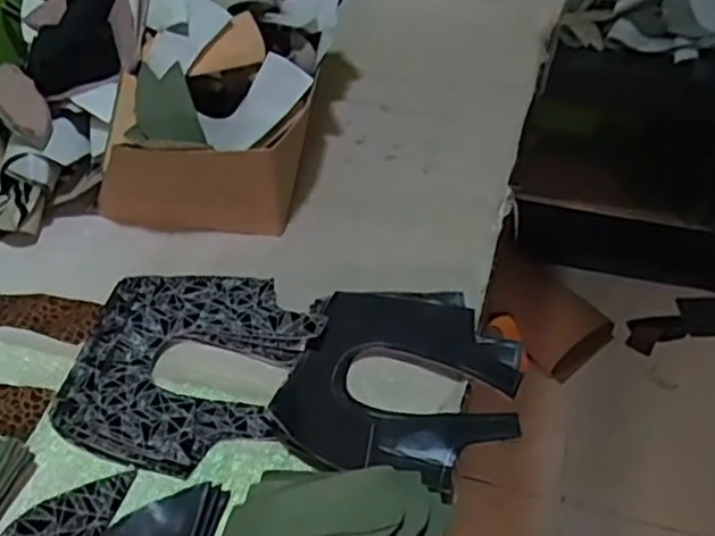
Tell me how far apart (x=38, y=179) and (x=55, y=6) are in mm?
230

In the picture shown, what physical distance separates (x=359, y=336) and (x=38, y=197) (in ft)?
1.16

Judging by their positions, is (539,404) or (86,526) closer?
(86,526)

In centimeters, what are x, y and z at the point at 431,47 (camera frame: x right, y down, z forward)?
(9.7, -29.1, 100.2)

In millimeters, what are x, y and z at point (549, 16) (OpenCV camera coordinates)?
(256, -336, 1023)

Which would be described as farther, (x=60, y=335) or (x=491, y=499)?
(x=491, y=499)

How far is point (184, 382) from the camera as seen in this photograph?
0.65 metres

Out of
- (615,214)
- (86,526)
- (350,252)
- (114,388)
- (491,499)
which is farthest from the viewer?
(615,214)

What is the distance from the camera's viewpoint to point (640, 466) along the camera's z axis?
4.473 feet

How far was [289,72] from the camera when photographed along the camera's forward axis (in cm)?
77.8

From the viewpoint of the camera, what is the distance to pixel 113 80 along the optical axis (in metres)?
0.76

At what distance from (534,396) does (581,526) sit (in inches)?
9.66

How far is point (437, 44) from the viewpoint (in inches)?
39.30

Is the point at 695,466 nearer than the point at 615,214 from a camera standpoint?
Yes

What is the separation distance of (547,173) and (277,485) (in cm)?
106.4

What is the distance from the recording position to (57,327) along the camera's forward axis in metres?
0.69

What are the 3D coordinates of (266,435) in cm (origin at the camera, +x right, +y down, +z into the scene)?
(-7.4, 13.6, 61.3)

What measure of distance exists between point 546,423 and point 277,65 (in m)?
0.90

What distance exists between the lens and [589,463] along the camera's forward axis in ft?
4.47

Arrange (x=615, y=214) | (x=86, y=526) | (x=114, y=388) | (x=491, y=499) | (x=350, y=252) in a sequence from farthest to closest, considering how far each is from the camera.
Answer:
(x=615, y=214) > (x=491, y=499) > (x=350, y=252) > (x=114, y=388) > (x=86, y=526)

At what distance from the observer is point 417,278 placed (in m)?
0.73

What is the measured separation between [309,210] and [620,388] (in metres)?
0.92

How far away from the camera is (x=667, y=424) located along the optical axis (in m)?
1.42
